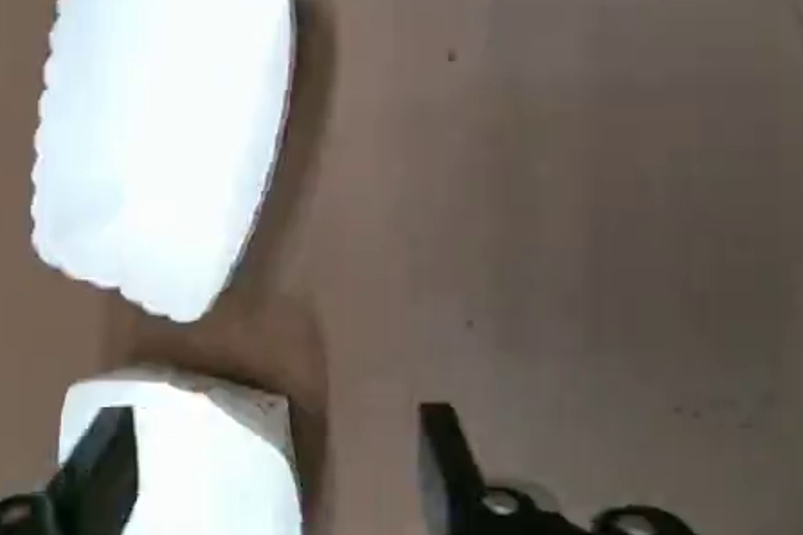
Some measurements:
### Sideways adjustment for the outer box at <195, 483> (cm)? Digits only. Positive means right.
-4

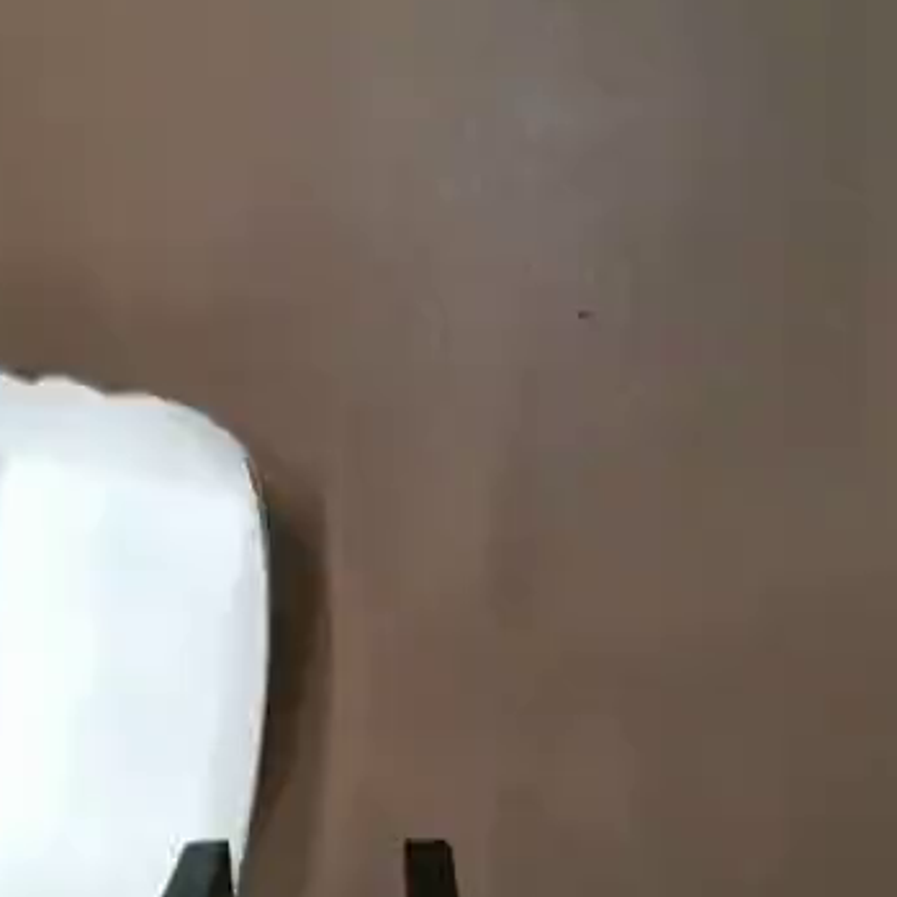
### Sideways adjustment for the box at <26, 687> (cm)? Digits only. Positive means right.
-8

